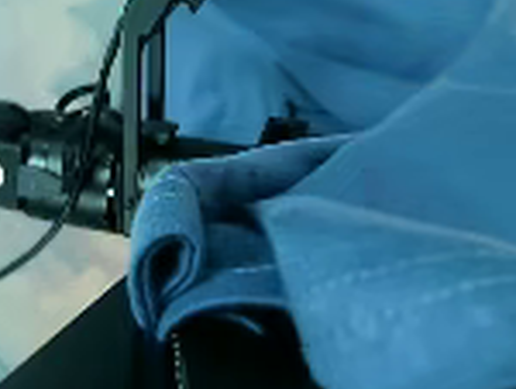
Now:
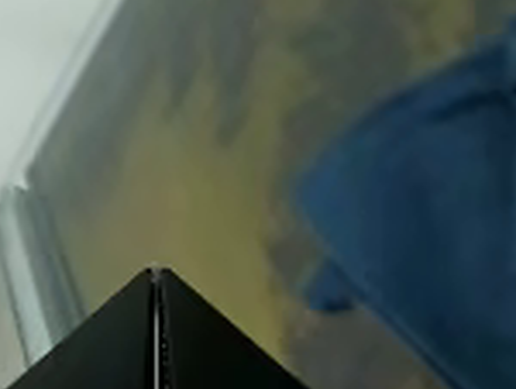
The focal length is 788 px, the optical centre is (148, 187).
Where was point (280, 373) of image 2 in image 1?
on the gripper
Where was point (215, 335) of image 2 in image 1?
on the gripper
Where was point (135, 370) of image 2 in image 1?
on the gripper
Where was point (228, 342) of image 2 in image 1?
on the gripper
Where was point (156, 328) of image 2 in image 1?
on the gripper
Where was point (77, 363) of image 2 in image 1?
on the gripper
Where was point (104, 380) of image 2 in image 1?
on the gripper
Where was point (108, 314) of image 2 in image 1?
on the gripper
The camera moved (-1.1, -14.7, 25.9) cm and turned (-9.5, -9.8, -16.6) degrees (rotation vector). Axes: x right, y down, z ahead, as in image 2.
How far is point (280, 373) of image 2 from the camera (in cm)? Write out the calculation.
Match in image 1: it moves with the camera, so can't triangulate
Depth: about 14.1 cm
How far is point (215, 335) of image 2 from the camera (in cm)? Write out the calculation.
Match in image 1: it moves with the camera, so can't triangulate
Depth: about 15.5 cm
